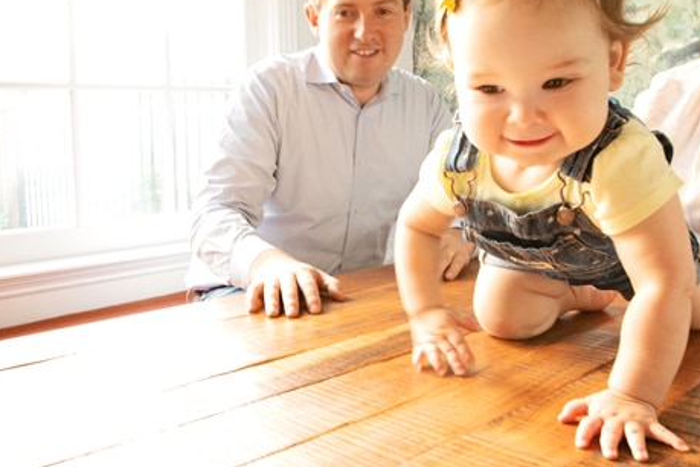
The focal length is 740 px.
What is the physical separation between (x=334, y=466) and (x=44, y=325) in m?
2.26

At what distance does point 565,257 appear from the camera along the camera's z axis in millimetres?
997

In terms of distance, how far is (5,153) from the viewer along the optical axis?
102 inches

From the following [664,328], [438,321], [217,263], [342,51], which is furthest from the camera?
[342,51]

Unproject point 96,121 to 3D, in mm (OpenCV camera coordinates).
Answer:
(-996, -438, 2838)

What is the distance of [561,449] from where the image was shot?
672mm

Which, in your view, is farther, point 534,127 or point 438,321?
point 438,321

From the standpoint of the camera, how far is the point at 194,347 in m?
0.97

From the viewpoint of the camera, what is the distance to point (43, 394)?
2.57 ft

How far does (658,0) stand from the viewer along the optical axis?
295 cm

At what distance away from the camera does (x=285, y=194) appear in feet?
6.74

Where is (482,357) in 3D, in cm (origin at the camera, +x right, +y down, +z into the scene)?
(17, 16, 94)

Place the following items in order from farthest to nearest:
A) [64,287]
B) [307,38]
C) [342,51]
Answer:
1. [307,38]
2. [64,287]
3. [342,51]

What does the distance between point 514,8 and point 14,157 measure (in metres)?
2.34

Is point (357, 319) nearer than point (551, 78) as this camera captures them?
No

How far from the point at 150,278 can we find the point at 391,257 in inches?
38.2

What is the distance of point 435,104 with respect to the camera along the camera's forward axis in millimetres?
2311

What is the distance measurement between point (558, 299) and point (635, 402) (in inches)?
15.1

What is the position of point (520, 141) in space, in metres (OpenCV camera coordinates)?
(0.17, -0.09, 0.77)

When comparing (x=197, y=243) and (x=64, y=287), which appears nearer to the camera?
(x=197, y=243)

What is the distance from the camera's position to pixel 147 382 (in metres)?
0.83

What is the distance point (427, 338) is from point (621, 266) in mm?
298

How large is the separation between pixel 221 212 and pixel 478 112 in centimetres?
104
